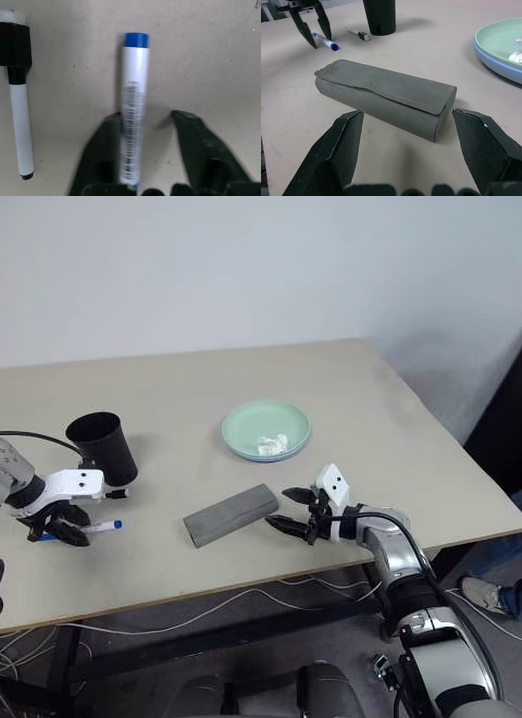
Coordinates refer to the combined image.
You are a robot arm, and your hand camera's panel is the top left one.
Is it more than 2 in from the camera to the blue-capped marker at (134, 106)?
yes
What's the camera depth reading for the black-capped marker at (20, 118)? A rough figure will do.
4 in
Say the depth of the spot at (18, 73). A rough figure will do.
4 in
